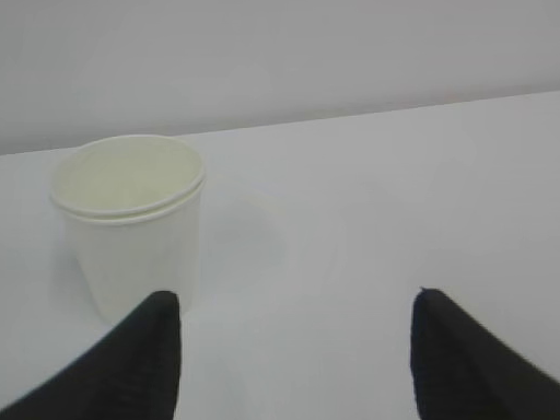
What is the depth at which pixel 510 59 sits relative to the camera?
55.9 centimetres

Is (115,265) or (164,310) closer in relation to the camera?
(164,310)

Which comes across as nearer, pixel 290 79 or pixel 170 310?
pixel 170 310

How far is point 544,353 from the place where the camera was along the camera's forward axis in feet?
0.939

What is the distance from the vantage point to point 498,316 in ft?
1.007

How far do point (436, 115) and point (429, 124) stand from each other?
2.3 centimetres

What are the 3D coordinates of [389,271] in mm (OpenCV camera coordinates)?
(68, 38, 334)

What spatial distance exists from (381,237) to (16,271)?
22.8 centimetres

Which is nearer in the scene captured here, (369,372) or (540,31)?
(369,372)

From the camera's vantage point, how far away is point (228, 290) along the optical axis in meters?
0.318

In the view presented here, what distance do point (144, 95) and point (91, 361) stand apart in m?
0.410

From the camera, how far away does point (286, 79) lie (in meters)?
0.497

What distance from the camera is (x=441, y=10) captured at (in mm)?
499

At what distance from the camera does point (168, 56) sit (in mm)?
452

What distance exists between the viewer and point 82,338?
28.7 centimetres

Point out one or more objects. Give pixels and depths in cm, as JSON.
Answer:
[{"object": "paper cup", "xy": [131, 223], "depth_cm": 24.3}]

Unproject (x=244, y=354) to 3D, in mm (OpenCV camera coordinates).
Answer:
(-18, 74, 281)

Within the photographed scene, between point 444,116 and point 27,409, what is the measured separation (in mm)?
499
